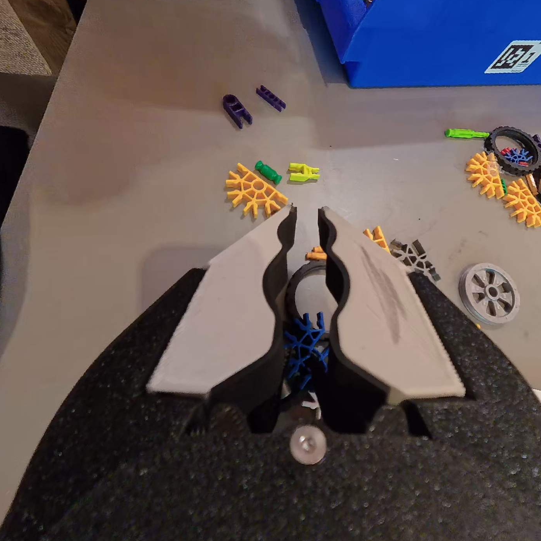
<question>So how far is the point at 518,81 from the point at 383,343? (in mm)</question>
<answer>Best guess: 320 millimetres.</answer>
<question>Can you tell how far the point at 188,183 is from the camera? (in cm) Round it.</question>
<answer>I'd say 19 centimetres.</answer>
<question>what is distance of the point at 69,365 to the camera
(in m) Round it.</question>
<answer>It's about 0.16 metres away.</answer>
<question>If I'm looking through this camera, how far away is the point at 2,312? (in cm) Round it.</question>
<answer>It's roughly 16 centimetres from the lens.</answer>
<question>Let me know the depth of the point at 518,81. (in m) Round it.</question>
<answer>The depth is 0.24 metres.</answer>
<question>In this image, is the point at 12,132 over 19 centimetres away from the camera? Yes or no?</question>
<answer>yes</answer>
